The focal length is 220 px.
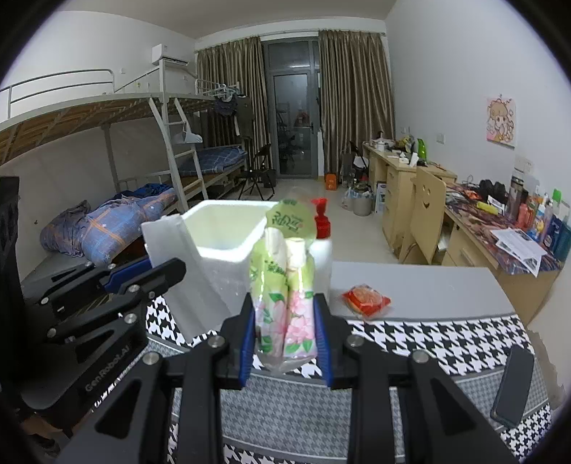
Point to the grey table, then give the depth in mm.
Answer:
(428, 285), 390 mm

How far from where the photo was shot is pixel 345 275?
44.6 centimetres

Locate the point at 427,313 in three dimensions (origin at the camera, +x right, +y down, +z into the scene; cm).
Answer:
(26.3, 14.6, 32.6)

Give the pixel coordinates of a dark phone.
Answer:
(514,386)

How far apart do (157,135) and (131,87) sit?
0.892 m

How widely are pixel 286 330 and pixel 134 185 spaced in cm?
284.6

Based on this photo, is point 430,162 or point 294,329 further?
point 430,162

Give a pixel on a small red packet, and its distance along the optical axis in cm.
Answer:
(366, 299), 35.0 cm

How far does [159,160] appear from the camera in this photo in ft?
8.935

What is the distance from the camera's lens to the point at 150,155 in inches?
99.75

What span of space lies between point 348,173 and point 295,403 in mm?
3329

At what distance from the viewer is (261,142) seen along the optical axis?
3.598 metres

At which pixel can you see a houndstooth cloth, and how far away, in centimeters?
(428,339), 27.9 centimeters

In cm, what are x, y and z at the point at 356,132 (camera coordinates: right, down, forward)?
(115.4, -164.5, 324.1)

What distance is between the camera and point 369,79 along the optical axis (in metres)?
2.767

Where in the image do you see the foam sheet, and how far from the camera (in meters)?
(190, 270), 0.156 meters

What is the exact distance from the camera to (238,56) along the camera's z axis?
286.5cm

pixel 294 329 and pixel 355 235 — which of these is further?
pixel 355 235

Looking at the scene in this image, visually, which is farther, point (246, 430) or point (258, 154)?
point (258, 154)

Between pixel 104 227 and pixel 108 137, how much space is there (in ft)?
5.289

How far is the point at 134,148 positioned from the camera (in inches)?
87.23

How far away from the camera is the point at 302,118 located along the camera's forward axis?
3478 mm
